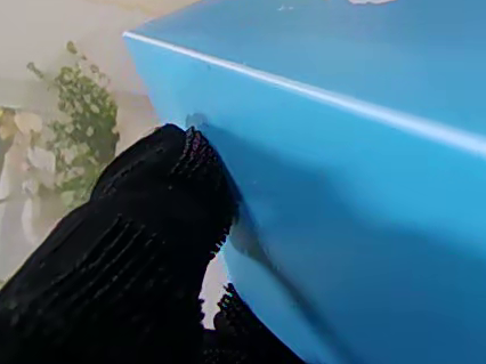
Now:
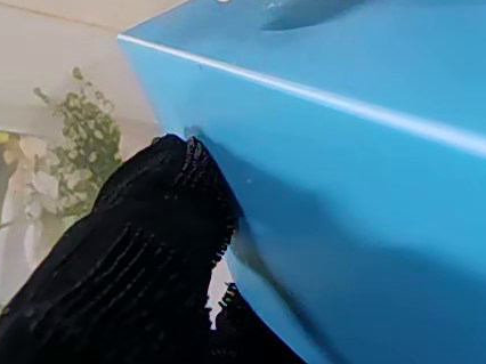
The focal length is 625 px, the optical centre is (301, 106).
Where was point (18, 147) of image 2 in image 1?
[13, 123]
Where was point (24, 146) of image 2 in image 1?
[19, 121]
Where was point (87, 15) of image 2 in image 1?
out of view
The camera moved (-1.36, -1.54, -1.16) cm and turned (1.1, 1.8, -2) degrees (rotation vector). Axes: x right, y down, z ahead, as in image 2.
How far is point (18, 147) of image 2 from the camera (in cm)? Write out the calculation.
Same point in image 1: (13, 123)
Lens distortion: small
With the camera's turn undone = (13, 123) rotated by (-1.1, -1.8, 2) degrees = (-12, 125)
Disparity in x = -12 − 18 = -30 px
Pixels from centre = -12 − 301 = -313 px
Depth = (focal length × move right − pixels from centre × move ahead) / disparity = (625 × (-1.36) − (-313) × (-1.16)) / (-30) = (-850 − 363.08) / (-30) = -1213.08 / (-30) = 40.4 cm
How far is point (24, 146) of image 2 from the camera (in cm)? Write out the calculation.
Same point in image 1: (19, 121)
Lens distortion: small
With the camera's turn undone = (19, 121) rotated by (-1.1, -1.8, 2) degrees = (-6, 123)
Disparity in x = -6 − 24 = -30 px
Pixels from centre = -6 − 301 = -307 px
Depth = (focal length × move right − pixels from centre × move ahead) / disparity = (625 × (-1.36) − (-307) × (-1.16)) / (-30) = (-850 − 356.12) / (-30) = -1206.12 / (-30) = 40.2 cm
